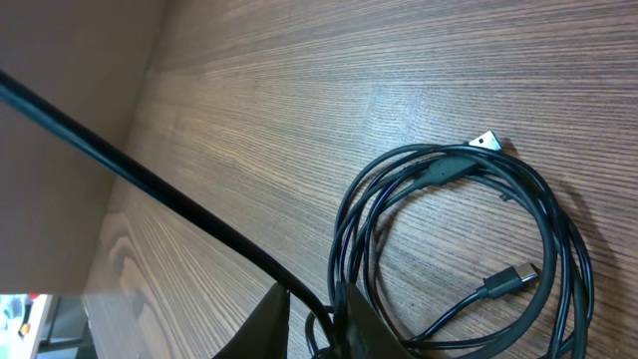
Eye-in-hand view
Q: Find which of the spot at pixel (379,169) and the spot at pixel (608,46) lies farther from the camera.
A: the spot at pixel (379,169)
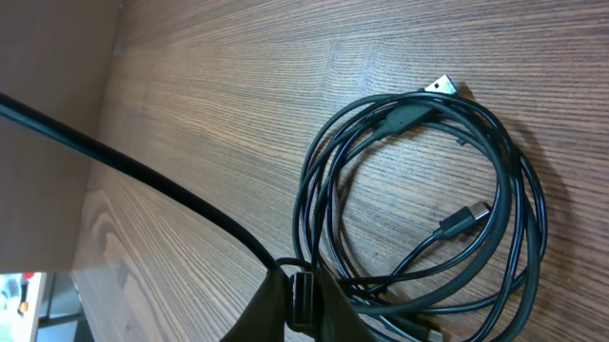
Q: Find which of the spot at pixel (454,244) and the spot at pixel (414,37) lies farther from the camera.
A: the spot at pixel (414,37)
